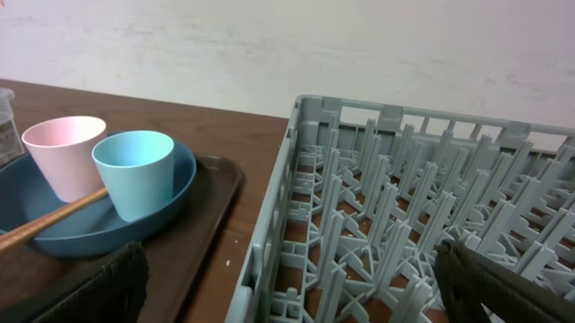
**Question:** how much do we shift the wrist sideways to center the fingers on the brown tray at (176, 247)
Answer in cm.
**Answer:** Approximately 11.4 centimeters to the left.

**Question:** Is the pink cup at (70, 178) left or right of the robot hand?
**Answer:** Looks like left.

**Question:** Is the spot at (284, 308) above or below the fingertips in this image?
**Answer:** The spot at (284, 308) appears below the fingertips in the image.

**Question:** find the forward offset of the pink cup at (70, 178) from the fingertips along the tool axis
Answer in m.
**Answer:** Estimated 0.200 meters.

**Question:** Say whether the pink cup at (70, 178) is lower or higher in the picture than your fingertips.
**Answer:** In the picture, the pink cup at (70, 178) appears higher than the fingertips.

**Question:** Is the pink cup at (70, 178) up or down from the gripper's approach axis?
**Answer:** The gripper should go down.

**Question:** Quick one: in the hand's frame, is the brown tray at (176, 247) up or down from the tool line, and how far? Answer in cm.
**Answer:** Go 13.8 centimeters down.

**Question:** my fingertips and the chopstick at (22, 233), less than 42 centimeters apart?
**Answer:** yes

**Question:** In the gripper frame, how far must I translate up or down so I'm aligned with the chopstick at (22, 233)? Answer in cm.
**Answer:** Shift 7.7 centimeters down.

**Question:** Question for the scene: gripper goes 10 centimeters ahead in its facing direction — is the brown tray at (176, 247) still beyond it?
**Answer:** yes

